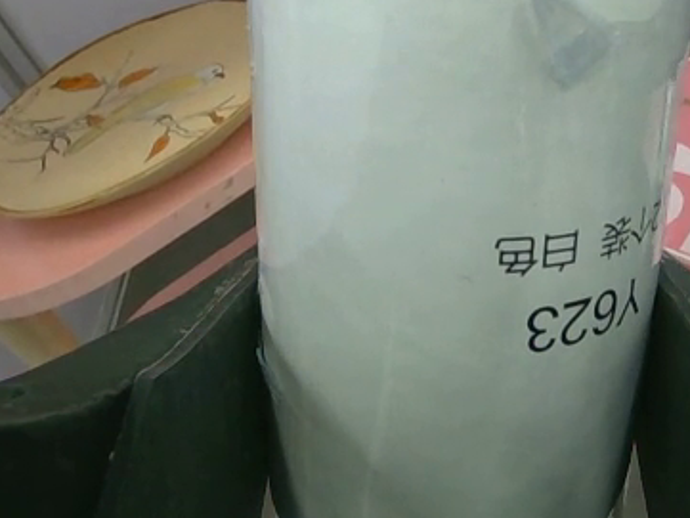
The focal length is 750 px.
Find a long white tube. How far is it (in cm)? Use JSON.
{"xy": [471, 176], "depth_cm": 8.1}
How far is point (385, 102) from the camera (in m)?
0.08
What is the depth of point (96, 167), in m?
0.41
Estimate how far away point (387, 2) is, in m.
0.07
